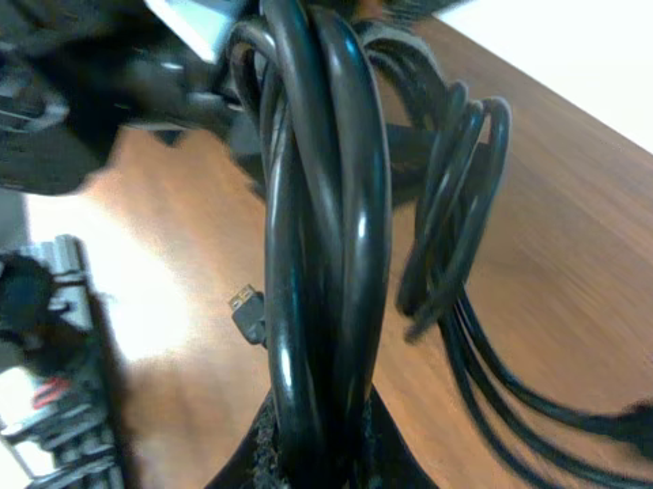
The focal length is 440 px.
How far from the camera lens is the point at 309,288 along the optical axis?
0.069 metres

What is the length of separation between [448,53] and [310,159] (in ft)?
2.746

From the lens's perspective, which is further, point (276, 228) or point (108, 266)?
point (108, 266)

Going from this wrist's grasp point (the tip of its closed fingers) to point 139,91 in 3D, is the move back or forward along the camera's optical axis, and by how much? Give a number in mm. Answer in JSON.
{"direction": "forward", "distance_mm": 112}

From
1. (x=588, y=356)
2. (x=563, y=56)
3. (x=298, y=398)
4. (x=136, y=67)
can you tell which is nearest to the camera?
(x=298, y=398)

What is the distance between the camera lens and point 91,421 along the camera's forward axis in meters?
0.448

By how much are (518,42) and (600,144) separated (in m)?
0.229

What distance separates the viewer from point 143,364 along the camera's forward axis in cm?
50.6

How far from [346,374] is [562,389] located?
1.456ft

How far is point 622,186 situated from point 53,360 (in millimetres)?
704

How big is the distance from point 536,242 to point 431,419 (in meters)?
0.254

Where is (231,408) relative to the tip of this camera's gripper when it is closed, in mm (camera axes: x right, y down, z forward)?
(-100, 136, 367)

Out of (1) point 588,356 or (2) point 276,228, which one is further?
(1) point 588,356

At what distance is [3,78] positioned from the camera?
0.700 ft

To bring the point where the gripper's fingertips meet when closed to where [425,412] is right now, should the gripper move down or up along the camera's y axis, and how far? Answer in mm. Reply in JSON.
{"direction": "down", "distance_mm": 131}

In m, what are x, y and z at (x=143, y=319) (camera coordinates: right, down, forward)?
(-0.223, 0.092, 0.541)

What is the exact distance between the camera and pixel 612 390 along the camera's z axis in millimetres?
420

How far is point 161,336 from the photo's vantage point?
1.721 feet

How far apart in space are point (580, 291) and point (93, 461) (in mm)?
536

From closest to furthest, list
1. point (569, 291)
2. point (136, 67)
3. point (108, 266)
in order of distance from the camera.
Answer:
point (136, 67) → point (569, 291) → point (108, 266)

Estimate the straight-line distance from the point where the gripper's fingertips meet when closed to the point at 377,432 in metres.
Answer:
0.028

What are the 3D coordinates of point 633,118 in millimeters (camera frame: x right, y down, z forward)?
(423, -174, 595)

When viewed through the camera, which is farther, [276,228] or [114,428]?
[114,428]

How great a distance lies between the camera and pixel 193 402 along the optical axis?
0.471 metres

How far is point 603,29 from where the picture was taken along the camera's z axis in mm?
576

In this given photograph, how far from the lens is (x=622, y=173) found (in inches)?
22.75

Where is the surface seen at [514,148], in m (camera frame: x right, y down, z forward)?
(0.272, -0.139, 0.631)
